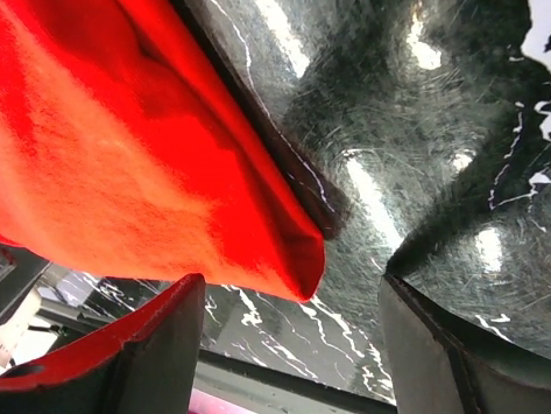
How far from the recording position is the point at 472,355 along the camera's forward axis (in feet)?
0.26

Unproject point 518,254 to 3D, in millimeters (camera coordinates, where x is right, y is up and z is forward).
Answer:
(61, -12, 112)

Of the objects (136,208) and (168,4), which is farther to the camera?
(136,208)

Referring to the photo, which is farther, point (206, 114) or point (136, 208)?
point (136, 208)

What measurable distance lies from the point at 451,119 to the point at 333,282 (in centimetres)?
9.3

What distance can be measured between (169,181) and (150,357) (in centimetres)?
5.1

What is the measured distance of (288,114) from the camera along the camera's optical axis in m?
0.11

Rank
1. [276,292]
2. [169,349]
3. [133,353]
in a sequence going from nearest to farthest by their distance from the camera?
[133,353], [169,349], [276,292]

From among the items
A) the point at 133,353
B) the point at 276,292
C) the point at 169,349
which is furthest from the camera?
the point at 276,292

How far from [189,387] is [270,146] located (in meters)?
0.07

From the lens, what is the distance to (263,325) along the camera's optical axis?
0.25 metres

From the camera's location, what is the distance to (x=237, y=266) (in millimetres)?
149

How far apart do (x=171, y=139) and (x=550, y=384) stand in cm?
9.2

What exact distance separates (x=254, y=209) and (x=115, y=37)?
0.05m

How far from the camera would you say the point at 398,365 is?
0.398ft

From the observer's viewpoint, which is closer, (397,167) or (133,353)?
(133,353)

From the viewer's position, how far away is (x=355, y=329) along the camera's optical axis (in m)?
0.20

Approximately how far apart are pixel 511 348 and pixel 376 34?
64 mm

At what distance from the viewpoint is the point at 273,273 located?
13.9 cm

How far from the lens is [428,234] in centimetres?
12.2

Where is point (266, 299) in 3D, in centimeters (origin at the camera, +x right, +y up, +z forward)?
(-0.4, -4.4, 21.5)

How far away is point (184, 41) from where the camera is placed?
0.10 m

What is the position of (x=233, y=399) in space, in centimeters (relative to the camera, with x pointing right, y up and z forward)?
(-4.5, -20.5, 48.1)
